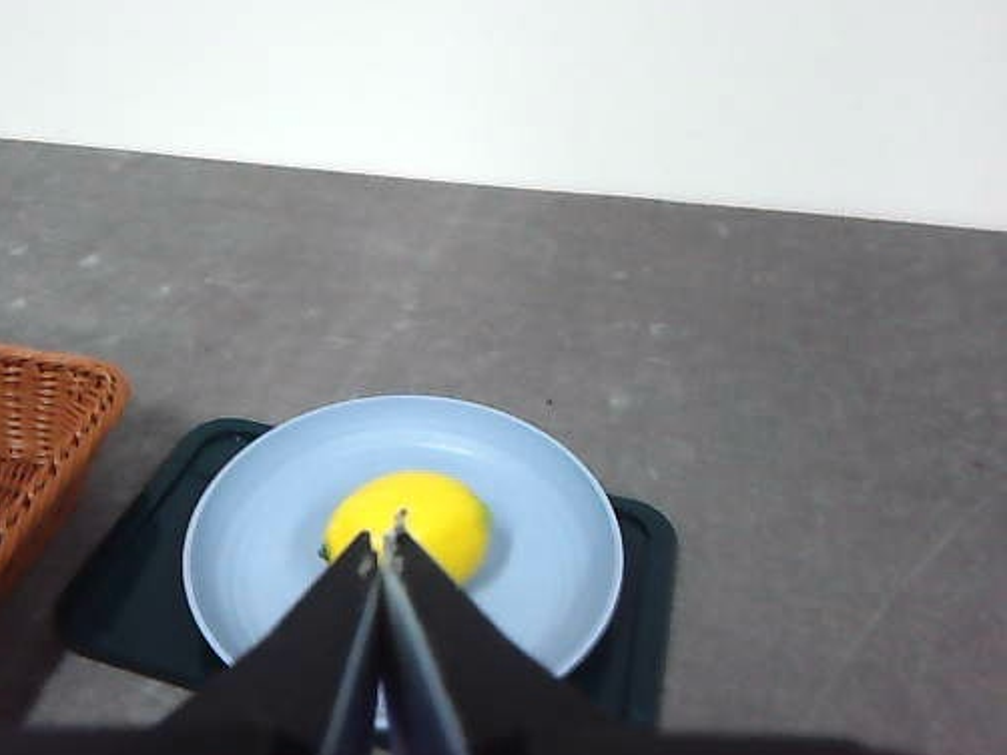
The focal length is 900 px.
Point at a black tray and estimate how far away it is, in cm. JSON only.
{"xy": [121, 613], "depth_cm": 41.8}
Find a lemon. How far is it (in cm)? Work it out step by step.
Location: (448, 519)
Endpoints: (337, 507), (489, 535)
Apparent size = sqrt((489 - 337)^2 + (535 - 507)^2) = 155 px
Real size: about 6.8 cm
Depth = focal length * real size / apparent size = 900 * 6.8 / 155 = 39.5 cm
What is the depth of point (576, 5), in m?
0.686
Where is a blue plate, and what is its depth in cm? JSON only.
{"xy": [546, 585], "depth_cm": 41.5}
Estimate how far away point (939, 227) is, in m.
0.692
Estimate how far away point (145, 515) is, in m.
0.464
